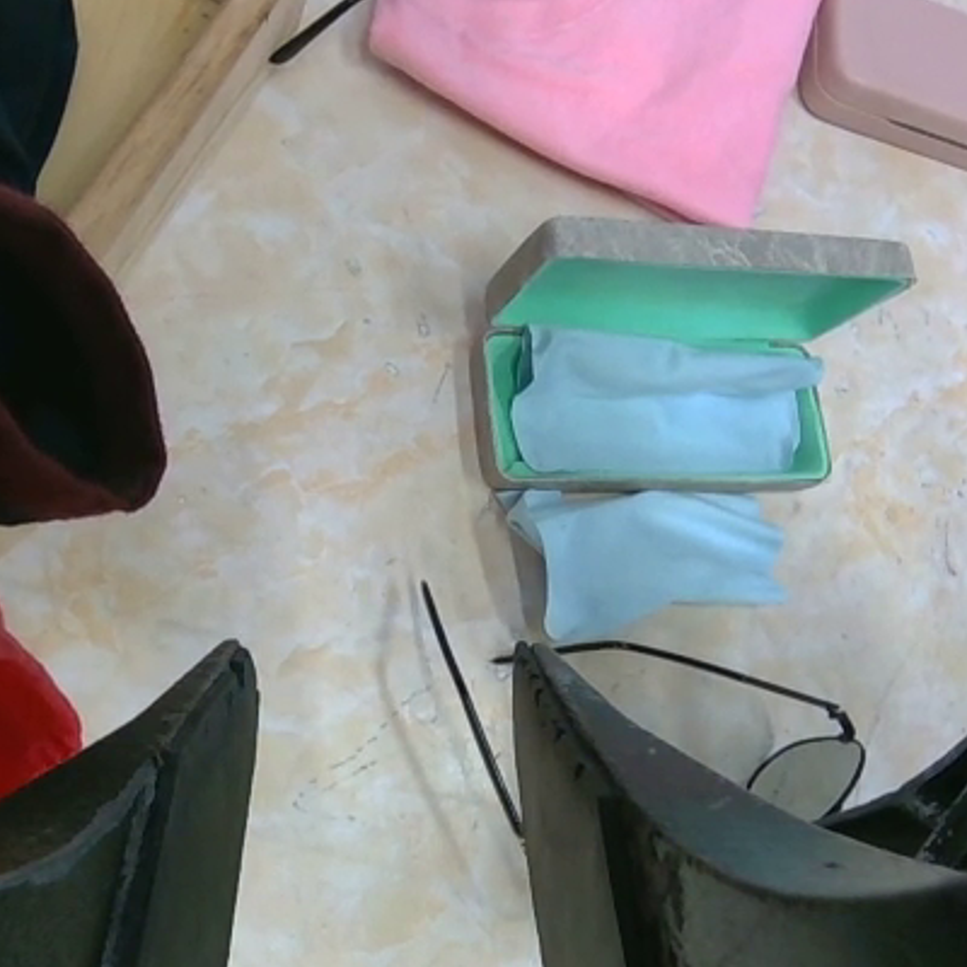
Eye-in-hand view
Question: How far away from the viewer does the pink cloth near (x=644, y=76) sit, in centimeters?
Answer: Approx. 43.0 centimeters

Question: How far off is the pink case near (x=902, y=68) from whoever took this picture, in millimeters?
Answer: Approx. 467 millimeters

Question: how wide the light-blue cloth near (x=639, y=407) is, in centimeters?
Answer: Approx. 5.7 centimeters

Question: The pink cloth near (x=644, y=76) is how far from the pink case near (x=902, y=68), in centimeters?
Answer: Approx. 14.7 centimeters

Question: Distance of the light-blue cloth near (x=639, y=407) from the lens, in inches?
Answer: Approx. 16.0 inches

